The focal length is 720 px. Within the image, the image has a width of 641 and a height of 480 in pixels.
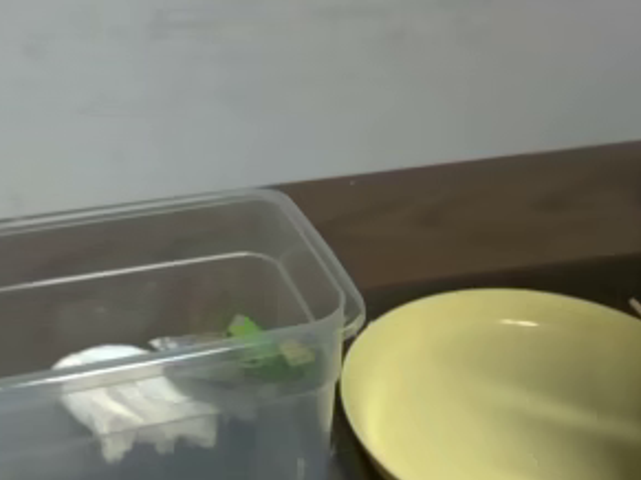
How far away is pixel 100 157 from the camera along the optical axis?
573mm

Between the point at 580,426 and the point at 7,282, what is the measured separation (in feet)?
0.941

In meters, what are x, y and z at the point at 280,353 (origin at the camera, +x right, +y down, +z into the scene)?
(-0.015, 0.041, 0.257)

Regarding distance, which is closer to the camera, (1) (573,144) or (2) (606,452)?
(2) (606,452)

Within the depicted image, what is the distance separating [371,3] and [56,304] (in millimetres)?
367

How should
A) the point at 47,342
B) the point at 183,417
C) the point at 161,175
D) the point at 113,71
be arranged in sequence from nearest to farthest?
the point at 183,417, the point at 47,342, the point at 113,71, the point at 161,175

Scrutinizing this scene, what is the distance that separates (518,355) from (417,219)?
19.0 centimetres

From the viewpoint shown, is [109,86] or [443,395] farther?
[109,86]

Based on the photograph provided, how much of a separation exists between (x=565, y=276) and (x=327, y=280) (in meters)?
0.248

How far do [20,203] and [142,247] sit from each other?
0.882 ft

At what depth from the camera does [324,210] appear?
0.580m

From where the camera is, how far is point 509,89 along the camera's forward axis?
655mm

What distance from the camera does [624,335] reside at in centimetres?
39.7

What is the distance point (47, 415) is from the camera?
9.30 inches

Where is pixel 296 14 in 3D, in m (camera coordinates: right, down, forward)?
(-0.021, -0.175, 0.575)

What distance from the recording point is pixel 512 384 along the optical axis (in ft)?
1.240

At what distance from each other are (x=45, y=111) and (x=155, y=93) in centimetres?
8.6

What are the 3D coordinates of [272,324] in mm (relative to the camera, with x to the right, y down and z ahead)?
(-25, 42, 354)

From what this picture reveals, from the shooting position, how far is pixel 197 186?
1.990 feet

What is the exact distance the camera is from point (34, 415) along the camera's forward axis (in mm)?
235

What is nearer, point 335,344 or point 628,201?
point 335,344

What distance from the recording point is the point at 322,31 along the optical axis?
1.923 feet

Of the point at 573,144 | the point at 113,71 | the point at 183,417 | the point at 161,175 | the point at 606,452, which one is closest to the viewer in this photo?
the point at 183,417
